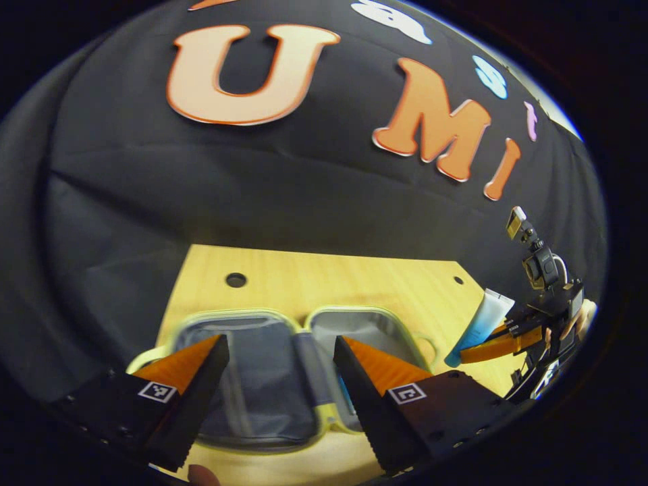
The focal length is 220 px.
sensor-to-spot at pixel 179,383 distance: 0.06 m
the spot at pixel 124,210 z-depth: 0.37 m
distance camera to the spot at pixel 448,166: 0.54 m
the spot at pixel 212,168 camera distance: 0.40 m
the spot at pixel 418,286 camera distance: 0.70 m
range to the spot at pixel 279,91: 0.32 m
